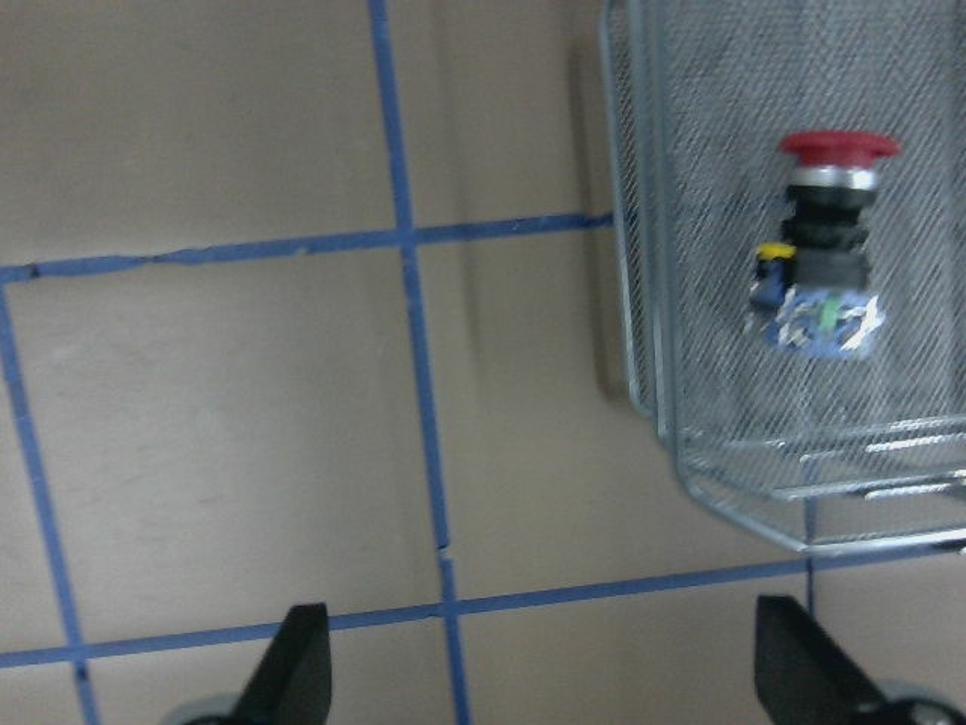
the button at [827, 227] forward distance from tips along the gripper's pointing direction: 215 millimeters
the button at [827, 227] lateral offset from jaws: right: 163 millimeters
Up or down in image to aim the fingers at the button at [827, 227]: up
